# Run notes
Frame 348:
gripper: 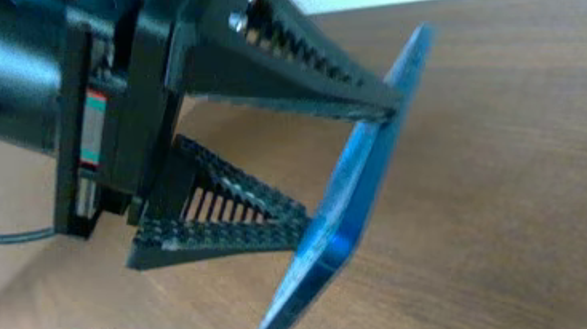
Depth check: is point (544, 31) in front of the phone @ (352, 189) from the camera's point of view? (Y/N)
N
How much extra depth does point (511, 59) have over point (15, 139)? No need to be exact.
32cm
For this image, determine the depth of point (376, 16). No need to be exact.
77cm
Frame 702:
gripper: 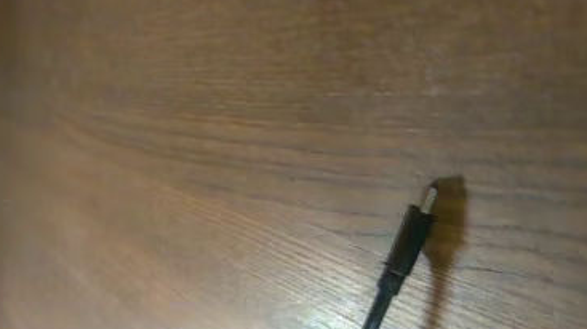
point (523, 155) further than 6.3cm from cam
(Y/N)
Y
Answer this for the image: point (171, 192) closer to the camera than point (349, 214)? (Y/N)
N
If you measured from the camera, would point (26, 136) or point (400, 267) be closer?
Point (400, 267)
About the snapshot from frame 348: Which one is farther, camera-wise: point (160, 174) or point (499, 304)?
Point (499, 304)
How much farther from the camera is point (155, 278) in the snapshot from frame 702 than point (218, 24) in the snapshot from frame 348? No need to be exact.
14cm
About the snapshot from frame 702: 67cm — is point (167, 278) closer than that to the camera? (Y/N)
Y
